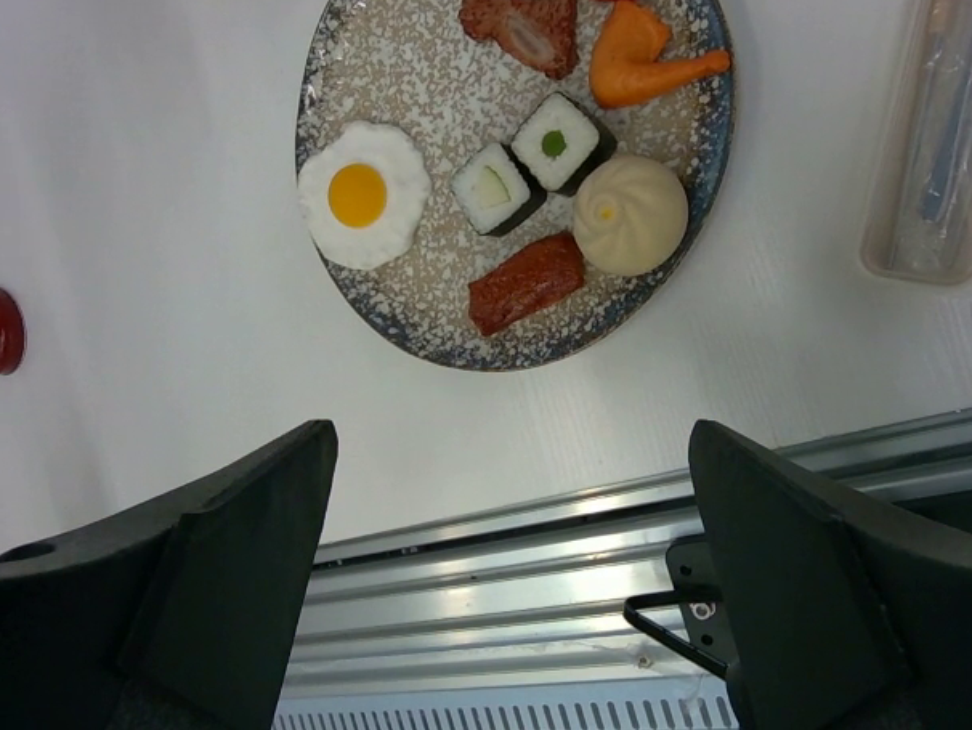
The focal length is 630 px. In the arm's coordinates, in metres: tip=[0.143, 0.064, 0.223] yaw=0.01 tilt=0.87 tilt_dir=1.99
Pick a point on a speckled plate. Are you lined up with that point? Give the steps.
Speckled plate: pixel (400, 84)
Where the gripper would land, going straight down: (684, 357)
Offset right in the picture ≈ -0.172 m
Offset up in the picture ≈ 0.166 m
Picture right, in the arm's axes = (cos(yaw), sin(yaw)) = (cos(0.01), sin(0.01)) = (1.000, 0.010)
Picture up, in the arm's axes = (-sin(yaw), cos(yaw)) = (-0.010, 1.000)
Move = offset right × picture right + offset up × picture up = -0.172 × (1.000, 0.010) + 0.166 × (-0.010, 1.000) = (-0.174, 0.164) m
Goal = tip + move = (0.143, 0.064) + (-0.174, 0.164) = (-0.031, 0.228) m
Length of the move = √((-0.174)² + 0.164²) = 0.239 m
Lined up (within 0.02 m)? 0.239 ≥ 0.02, so no
